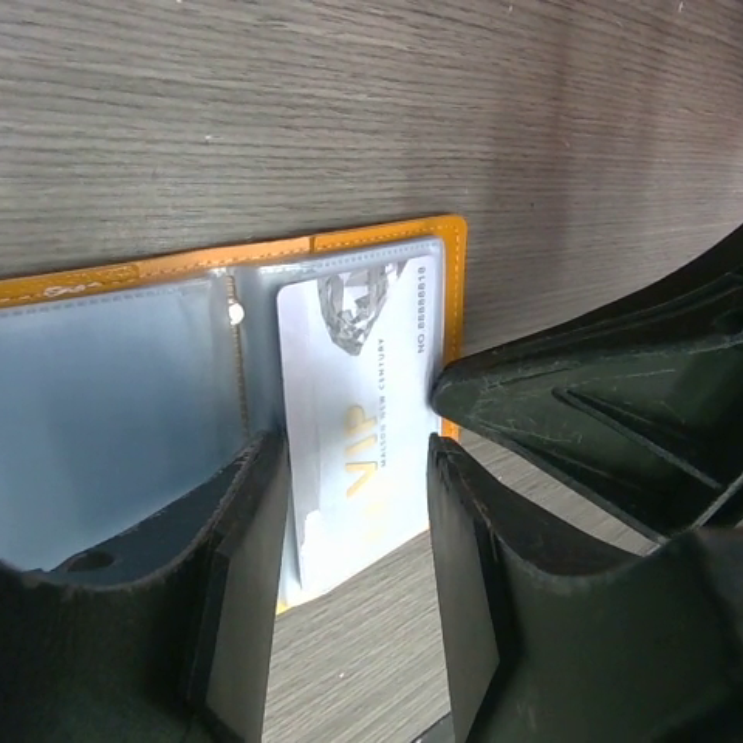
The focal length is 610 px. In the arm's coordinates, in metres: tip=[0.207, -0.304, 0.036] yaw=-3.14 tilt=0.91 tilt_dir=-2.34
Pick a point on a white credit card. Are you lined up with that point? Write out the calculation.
White credit card: pixel (359, 332)
Where the gripper would land if lowered vertically: (313, 430)
Offset right in the image ≈ 0.016 m
Offset up in the image ≈ 0.025 m
Image right, in the arm's axes = (cos(yaw), sin(yaw)) = (cos(-3.14), sin(-3.14)) = (-1.000, -0.002)
Image up, in the arm's axes = (-sin(yaw), cos(yaw)) = (0.002, -1.000)
Move = offset right × image right + offset up × image up = 0.016 × (-1.000, -0.002) + 0.025 × (0.002, -1.000) = (-0.016, -0.025) m
Target = tip + move = (0.207, -0.304) + (-0.016, -0.025) = (0.191, -0.329) m
Length of the move = √((-0.016)² + (-0.025)²) = 0.030 m
Lined up (within 0.02 m)? 0.030 ≥ 0.02, so no
